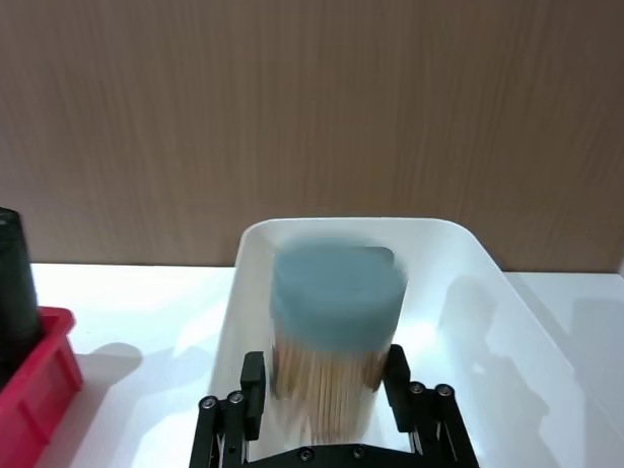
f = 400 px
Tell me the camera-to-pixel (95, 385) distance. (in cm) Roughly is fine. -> 34
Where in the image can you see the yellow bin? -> no yellow bin in view
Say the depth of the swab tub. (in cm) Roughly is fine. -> 12
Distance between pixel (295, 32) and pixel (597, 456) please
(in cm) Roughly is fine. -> 36
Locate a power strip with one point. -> can't see any power strip
